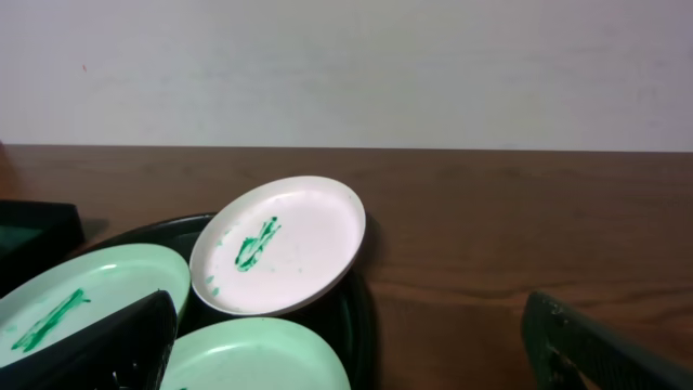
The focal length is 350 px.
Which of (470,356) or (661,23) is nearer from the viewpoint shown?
(470,356)

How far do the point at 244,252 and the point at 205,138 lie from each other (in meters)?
0.405

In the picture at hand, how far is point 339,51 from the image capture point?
1.794ft

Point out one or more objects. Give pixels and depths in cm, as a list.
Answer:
- back plate [284, 243]: 35.8 cm

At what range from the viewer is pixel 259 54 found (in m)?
0.577

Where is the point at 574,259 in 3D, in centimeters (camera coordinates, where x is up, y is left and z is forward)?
(-6.5, -22.6, 34.1)

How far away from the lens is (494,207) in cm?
42.9

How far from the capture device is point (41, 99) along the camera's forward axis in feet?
2.384

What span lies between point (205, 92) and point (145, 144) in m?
0.201

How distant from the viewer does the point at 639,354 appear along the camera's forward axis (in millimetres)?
62

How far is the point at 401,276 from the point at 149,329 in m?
0.281

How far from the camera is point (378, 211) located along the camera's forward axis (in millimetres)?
443

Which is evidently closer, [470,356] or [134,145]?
[470,356]

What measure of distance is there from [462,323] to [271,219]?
219mm

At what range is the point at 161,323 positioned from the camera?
89 millimetres

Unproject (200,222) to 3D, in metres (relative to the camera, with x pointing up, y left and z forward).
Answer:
(-0.035, 0.172, 0.423)

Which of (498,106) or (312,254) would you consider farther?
(498,106)

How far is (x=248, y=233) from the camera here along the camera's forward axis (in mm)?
378
